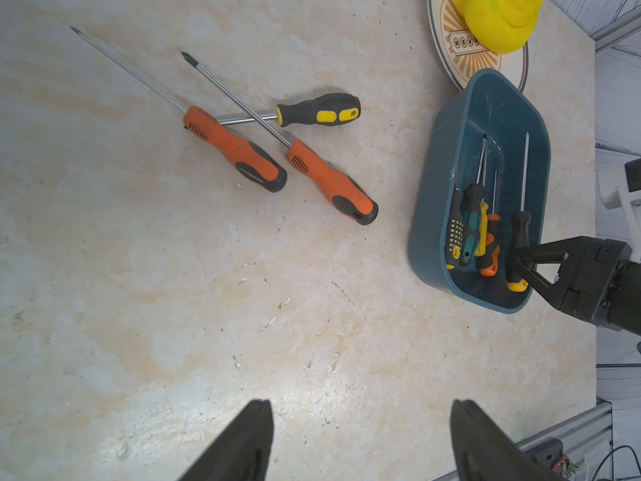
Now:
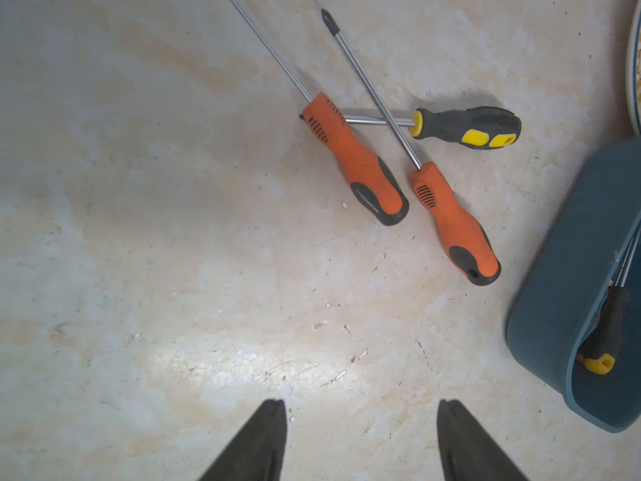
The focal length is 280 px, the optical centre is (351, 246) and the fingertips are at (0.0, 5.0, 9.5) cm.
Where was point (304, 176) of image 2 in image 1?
[199, 169]
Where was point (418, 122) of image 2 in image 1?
[278, 113]
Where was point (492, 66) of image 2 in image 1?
[332, 68]
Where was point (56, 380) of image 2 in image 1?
[22, 360]
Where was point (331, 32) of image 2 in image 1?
[193, 66]
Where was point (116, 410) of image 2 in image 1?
[78, 378]
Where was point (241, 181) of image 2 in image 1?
[148, 181]
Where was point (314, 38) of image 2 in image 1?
[183, 73]
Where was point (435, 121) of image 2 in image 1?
[291, 110]
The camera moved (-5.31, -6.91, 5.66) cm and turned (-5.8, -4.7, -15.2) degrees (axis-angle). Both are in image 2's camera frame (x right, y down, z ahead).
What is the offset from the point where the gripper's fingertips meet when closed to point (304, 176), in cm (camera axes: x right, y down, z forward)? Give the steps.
Match in image 1: (199, 169)
Lens distortion: small
With the camera's turn undone = (199, 169) rotated by (5.8, 4.7, 15.2) degrees = (251, 107)
Shift in y = 107 - 176 = -69 px
Pixels from centre = 107 - 246 = -139 px
Depth = (focal length · move down - pixels from centre · move ahead) / shift = (280 · (-6.91) - (-139) · 5.66) / (-69) = (-1934.8 - (-786.74)) / (-69) = -1148.06 / (-69) = 16.6 cm
Right of the camera ≈ -2.8 cm
Down from the camera ≈ -3.9 cm
Offset = (right, down, depth) - fingertips = (-2.8, -3.9, 16.6) - (0.0, 5.0, 9.5) = (-2.8, -8.9, 7.1) cm
Between the fingers? no
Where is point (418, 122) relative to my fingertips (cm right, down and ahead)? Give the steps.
Match in image 1: (278, 113)
Lens distortion: small
With the camera's turn undone = (278, 113) rotated by (5.8, 4.7, 15.2) degrees = (341, 66)
Shift in x = 341 - 418 = -77 px
Pixels from centre = 341 - 351 = -10 px
Depth = (focal length · move right - pixels from centre · move ahead) / shift = (280 · (-5.31) - (-10) · 5.66) / (-77) = (-1486.8 - (-56.6)) / (-77) = -1430.2 / (-77) = 18.6 cm
Right of the camera ≈ 4.4 cm
Down from the camera ≈ -7.8 cm
Offset = (right, down, depth) - fingertips = (4.4, -7.8, 18.6) - (0.0, 5.0, 9.5) = (4.4, -12.8, 9.1) cm
Between the fingers? no
